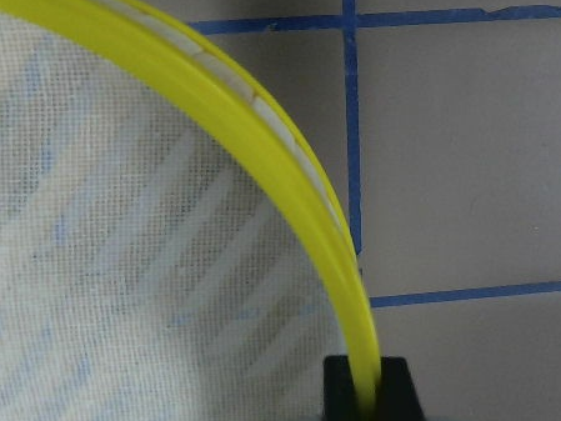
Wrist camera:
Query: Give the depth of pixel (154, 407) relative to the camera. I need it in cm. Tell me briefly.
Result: 19.1 centimetres, roughly.
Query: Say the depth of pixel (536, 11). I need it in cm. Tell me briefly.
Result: Depth: 42.7 centimetres.
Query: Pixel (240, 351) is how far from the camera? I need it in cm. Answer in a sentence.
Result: It's about 18.2 centimetres away.
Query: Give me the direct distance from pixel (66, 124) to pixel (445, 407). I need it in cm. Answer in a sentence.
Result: I get 48.1 centimetres.
